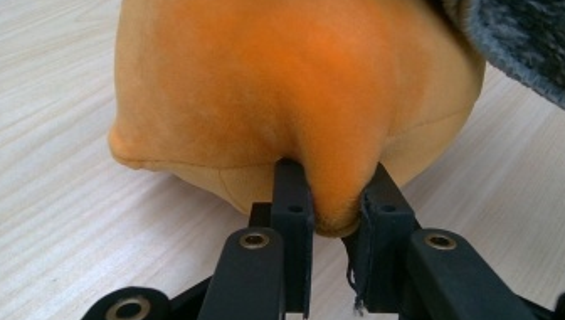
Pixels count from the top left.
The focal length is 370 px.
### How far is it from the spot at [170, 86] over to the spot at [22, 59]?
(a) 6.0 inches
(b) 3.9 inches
(a) 6.0 inches

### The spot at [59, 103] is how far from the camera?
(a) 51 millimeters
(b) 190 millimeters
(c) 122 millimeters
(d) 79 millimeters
(b) 190 millimeters

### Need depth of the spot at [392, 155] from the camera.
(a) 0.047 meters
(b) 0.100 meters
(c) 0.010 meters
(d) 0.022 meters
(b) 0.100 meters

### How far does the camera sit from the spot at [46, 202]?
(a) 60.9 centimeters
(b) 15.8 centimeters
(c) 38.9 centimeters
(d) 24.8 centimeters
(b) 15.8 centimeters

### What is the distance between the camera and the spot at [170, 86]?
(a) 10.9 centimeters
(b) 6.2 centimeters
(a) 10.9 centimeters

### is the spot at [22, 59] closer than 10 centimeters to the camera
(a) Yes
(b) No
(b) No

